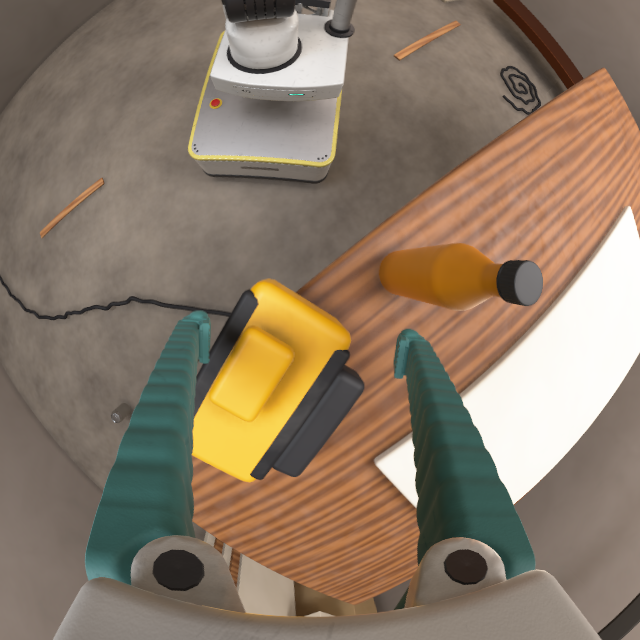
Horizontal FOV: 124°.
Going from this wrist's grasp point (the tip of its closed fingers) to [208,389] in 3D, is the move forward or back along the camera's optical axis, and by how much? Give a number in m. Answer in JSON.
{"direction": "forward", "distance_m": 0.038}

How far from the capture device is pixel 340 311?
453 millimetres

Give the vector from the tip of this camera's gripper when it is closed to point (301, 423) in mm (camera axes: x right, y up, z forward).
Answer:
(-7, -109, 59)

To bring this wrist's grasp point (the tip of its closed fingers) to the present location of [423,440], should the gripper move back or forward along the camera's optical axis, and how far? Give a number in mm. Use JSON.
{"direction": "back", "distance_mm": 183}

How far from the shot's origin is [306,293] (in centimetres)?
44.3

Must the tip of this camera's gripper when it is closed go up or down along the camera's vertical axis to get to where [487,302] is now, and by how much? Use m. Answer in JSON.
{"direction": "up", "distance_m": 0.055}

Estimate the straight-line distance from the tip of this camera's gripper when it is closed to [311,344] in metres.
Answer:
0.04

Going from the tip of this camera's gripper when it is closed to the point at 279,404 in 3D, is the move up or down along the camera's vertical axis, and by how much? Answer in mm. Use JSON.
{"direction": "down", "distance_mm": 81}

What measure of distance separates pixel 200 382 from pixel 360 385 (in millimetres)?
201

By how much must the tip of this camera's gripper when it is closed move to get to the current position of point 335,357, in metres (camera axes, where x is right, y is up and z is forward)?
(0.035, -0.022, 0.047)

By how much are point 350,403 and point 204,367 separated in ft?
0.62

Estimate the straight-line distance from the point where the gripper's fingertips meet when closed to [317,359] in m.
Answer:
0.05

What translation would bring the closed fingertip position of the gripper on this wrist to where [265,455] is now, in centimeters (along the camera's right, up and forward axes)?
(-5.6, -15.9, 6.2)

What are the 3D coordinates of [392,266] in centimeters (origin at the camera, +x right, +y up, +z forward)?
(9.8, 7.2, 38.5)

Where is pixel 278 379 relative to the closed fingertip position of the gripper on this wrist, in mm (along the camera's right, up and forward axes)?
(-27, -39, 1)

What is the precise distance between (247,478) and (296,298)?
0.857 ft

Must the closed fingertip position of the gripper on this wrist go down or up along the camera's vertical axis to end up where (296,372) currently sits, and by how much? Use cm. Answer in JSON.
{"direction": "down", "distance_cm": 4.0}

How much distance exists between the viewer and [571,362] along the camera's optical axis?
1.657 ft

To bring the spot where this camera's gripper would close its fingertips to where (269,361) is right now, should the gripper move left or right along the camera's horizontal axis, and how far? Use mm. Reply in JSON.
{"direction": "left", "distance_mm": 34}

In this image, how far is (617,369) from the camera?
0.54 metres
